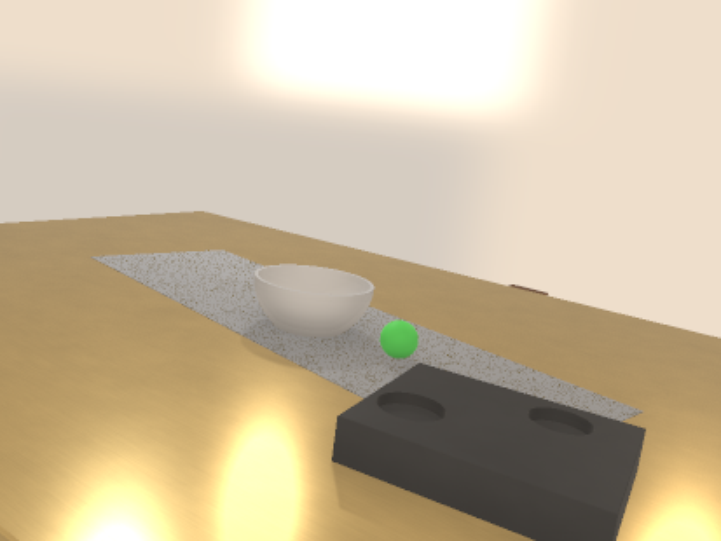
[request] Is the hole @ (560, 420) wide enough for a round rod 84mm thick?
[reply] nope
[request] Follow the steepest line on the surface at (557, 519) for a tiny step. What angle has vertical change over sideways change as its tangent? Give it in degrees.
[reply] 90
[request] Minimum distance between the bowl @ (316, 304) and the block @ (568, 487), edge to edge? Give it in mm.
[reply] 140
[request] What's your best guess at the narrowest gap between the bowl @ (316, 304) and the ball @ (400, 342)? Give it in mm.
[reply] 36
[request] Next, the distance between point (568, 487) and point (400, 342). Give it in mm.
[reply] 299
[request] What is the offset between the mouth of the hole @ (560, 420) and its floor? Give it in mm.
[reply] 11
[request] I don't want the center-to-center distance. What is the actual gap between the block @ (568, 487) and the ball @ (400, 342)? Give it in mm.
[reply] 89
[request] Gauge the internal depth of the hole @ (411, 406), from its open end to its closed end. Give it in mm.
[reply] 9
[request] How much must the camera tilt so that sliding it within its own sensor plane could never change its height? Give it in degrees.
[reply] 78
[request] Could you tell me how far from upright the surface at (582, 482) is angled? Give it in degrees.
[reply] 90
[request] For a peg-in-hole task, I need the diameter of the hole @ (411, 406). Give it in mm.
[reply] 53
